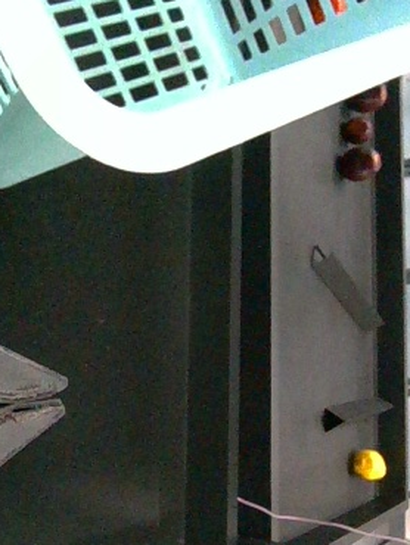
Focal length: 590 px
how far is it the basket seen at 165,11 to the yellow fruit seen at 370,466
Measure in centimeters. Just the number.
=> 110.9
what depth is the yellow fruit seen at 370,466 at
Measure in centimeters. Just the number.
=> 125.7
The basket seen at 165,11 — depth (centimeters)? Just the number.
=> 40.5
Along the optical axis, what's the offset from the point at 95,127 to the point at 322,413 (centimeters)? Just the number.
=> 98.4
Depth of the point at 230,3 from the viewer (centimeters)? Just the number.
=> 41.6
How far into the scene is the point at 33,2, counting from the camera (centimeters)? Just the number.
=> 16.1
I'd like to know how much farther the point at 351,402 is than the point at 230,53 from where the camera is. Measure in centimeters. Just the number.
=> 86.3
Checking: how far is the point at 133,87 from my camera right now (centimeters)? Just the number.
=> 39.3
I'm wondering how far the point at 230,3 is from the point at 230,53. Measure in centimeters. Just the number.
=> 3.2
